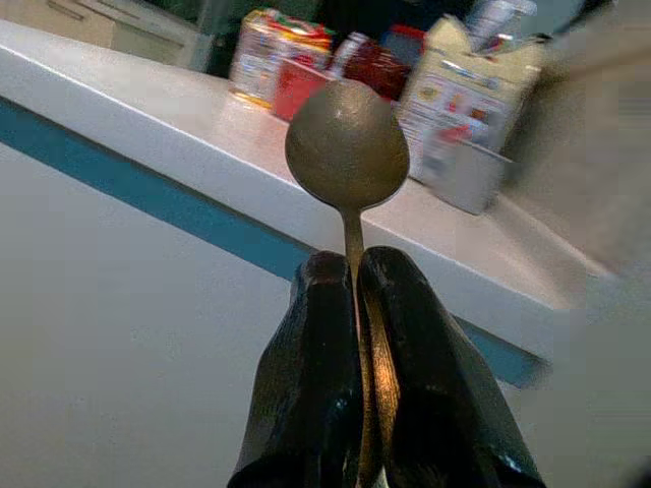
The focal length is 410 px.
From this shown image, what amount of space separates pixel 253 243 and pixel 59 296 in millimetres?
199

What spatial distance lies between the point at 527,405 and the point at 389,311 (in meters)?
0.275

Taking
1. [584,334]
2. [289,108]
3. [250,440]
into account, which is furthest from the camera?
[289,108]

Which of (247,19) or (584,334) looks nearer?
(584,334)

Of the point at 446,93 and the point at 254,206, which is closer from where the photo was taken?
the point at 254,206

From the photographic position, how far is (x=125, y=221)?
325 millimetres

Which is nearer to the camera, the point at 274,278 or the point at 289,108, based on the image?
the point at 274,278

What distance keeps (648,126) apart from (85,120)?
0.406 m

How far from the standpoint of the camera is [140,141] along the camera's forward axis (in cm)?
28.8

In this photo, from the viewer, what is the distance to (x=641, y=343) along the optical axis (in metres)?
0.256

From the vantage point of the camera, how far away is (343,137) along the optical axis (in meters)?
0.122

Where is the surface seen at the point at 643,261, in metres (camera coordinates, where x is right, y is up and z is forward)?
(0.190, -0.014, 0.244)

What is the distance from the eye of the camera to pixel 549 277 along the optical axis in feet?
1.032

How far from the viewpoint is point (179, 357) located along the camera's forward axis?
0.353 meters

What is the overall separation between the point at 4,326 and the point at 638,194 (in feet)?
1.786

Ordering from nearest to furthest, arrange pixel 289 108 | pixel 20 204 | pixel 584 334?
pixel 584 334, pixel 20 204, pixel 289 108

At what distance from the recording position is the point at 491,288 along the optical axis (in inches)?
10.63

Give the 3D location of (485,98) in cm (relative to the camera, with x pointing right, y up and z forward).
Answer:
(22.2, 19.4, 56.6)

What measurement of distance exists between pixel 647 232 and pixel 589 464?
0.549 feet

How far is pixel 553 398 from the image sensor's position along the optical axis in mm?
282

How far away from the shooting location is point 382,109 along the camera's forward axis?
12.6 cm

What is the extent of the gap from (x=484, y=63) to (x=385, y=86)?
0.161 meters

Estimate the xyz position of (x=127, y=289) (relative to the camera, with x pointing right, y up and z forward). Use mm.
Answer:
(-166, -43, 345)
